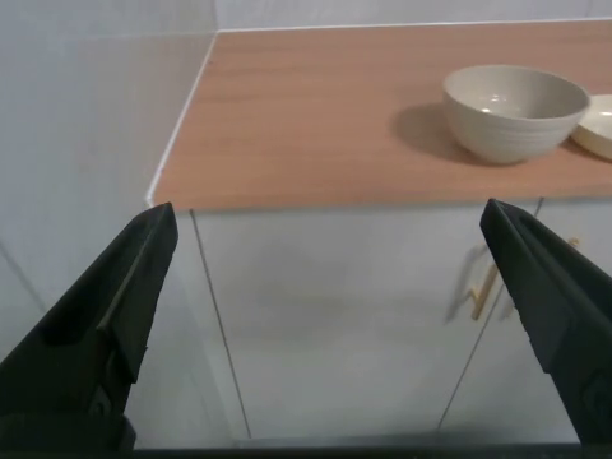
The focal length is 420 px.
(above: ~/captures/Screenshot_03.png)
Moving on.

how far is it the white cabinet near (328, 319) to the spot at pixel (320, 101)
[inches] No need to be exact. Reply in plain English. The distance is about 12 in.
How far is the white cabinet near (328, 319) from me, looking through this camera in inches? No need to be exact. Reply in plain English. Its depth is about 23 in.
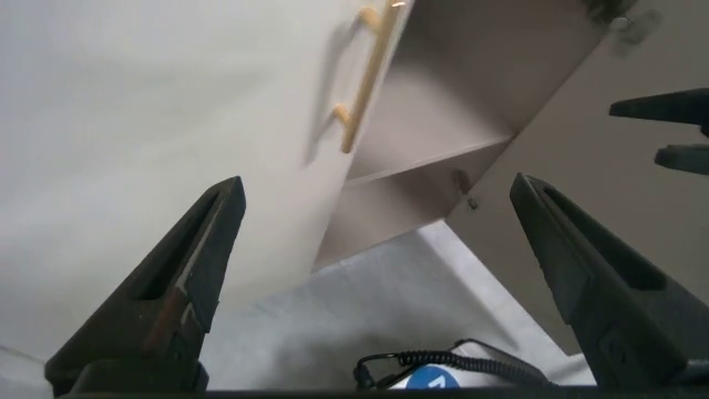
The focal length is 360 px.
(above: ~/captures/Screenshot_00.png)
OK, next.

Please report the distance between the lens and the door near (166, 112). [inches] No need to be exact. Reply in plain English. 10 in.
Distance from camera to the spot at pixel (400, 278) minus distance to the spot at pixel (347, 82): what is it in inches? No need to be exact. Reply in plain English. Just about 23 in.
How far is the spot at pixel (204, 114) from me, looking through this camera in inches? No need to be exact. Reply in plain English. Estimated at 11 in.
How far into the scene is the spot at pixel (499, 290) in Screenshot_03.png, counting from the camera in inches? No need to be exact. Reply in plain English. 21 in.
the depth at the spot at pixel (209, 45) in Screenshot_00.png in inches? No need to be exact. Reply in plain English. Somewhere near 9 in.
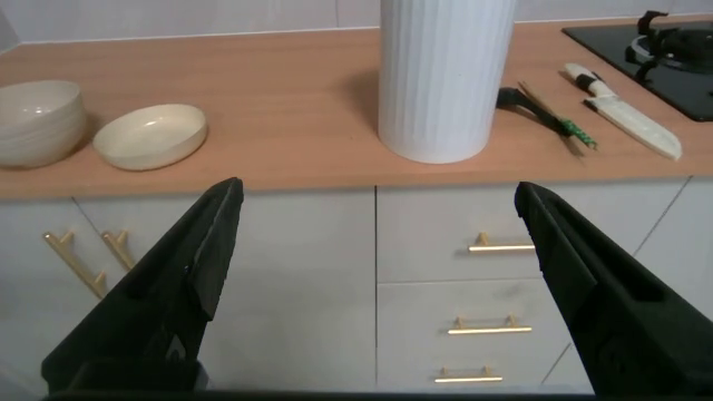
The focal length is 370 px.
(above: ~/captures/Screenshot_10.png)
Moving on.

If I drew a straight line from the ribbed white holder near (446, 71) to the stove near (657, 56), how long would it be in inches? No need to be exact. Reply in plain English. Roughly 20 in in a straight line.
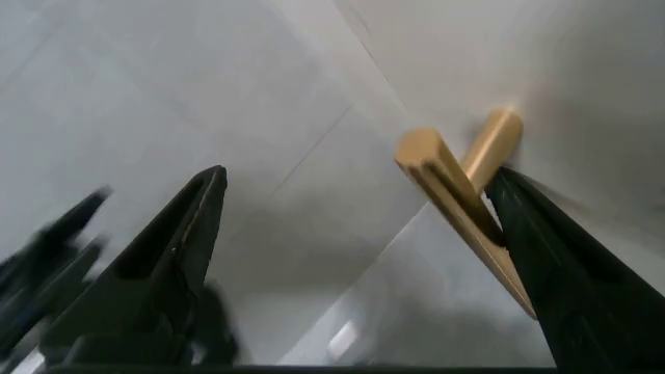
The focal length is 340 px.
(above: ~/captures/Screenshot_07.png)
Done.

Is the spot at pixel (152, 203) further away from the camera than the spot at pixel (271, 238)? no
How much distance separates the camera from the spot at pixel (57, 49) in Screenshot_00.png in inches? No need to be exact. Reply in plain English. Approximately 8 in.
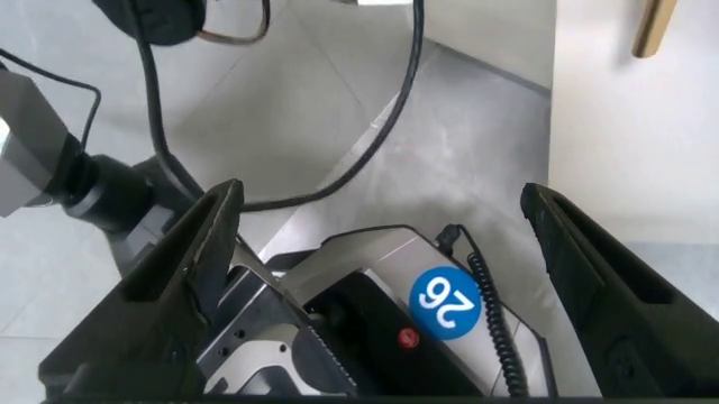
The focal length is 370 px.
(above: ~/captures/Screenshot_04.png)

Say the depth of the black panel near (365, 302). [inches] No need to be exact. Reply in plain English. It's 22 in away.
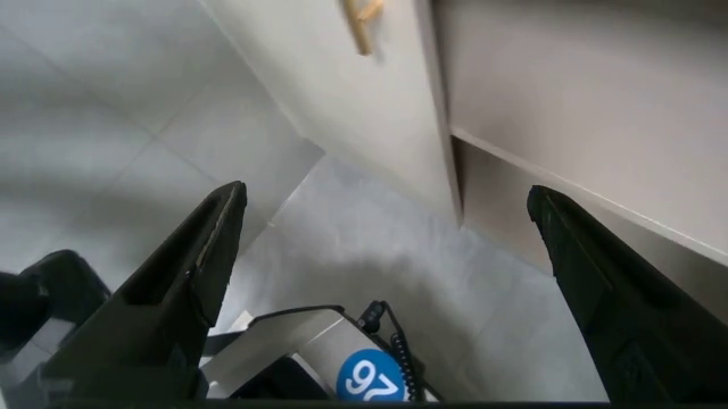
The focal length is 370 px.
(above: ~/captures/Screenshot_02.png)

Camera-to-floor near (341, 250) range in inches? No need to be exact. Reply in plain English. Roughly 35 in from the viewpoint.
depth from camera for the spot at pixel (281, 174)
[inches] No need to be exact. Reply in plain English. It's 36 in away.
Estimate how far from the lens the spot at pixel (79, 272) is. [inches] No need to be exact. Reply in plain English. That's 18 in.
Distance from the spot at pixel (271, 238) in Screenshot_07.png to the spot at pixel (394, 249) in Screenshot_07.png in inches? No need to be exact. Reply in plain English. Approximately 14 in.
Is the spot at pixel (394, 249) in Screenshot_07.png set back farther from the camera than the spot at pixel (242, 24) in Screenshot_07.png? yes
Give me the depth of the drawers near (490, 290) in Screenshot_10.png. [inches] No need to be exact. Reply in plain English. I'd say 23 in.
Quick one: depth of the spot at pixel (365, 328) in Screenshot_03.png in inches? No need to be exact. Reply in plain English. Maybe 23 in.
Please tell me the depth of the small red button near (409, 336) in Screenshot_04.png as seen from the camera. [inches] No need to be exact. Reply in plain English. Around 20 in.
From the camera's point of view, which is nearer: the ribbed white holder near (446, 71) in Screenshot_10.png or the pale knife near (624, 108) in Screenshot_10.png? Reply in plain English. The ribbed white holder is nearer the lens.
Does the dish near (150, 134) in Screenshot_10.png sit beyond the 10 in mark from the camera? yes
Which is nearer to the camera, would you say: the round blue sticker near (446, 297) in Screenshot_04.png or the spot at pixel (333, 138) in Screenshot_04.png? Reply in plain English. The round blue sticker near (446, 297) in Screenshot_04.png is nearer.
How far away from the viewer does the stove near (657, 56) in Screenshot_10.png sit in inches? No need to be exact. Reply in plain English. The camera is 24 in from the stove near (657, 56) in Screenshot_10.png.
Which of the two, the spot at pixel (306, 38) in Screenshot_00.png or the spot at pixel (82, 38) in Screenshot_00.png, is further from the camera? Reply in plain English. The spot at pixel (306, 38) in Screenshot_00.png, it's more distant.
